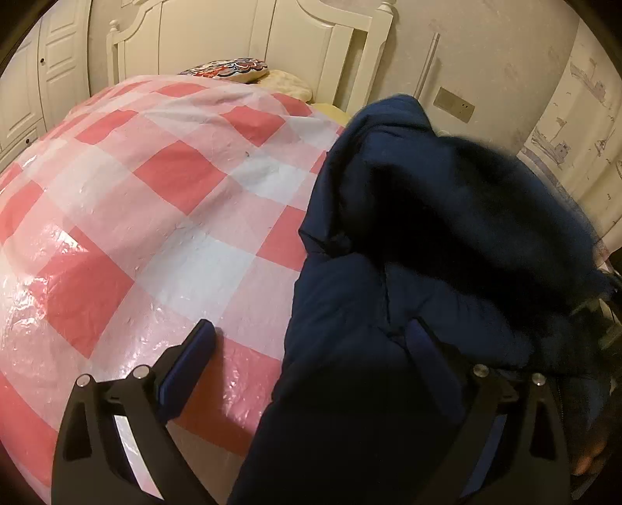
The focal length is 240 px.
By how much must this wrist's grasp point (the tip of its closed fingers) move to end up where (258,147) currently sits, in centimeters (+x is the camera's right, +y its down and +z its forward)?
(-4.4, -13.0, 5.9)

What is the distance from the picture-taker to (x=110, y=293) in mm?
86

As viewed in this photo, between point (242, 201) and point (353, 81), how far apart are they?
0.853 meters

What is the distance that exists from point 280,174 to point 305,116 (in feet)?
0.468

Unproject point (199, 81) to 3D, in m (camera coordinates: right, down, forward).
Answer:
(-0.129, -0.206, 0.202)

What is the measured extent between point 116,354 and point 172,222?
7.9 centimetres

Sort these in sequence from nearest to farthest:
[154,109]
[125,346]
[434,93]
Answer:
[125,346], [154,109], [434,93]

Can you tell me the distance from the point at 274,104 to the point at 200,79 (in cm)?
10.0

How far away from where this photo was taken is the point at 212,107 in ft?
0.629

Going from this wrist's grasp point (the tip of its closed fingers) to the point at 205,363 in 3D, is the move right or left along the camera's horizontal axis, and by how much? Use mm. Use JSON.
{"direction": "left", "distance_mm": 43}

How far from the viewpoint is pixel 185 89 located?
18.4 centimetres

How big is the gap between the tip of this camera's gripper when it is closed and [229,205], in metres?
0.084

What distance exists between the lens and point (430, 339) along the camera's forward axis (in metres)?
0.083

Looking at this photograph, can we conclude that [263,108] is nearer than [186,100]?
No

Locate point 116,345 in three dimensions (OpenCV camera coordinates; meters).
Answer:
(-0.086, 0.039, 0.075)

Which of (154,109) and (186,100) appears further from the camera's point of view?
(186,100)

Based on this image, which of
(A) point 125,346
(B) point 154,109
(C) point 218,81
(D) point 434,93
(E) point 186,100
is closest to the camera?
(A) point 125,346

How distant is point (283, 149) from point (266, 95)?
0.398 feet

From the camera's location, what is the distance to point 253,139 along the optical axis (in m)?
0.195

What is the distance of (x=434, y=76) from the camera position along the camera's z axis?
23.89 inches

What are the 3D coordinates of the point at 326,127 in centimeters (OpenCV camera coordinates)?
(2.0, -15.2, 25.0)

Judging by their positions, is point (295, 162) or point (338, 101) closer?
point (295, 162)

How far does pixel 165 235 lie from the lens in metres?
0.115

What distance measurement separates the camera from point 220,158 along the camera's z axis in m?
0.166

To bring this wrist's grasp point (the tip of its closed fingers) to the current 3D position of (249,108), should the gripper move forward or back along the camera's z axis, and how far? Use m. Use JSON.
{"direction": "forward", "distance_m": 0.088}

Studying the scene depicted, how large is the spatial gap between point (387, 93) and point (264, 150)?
825 mm

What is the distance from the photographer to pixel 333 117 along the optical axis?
2.303ft
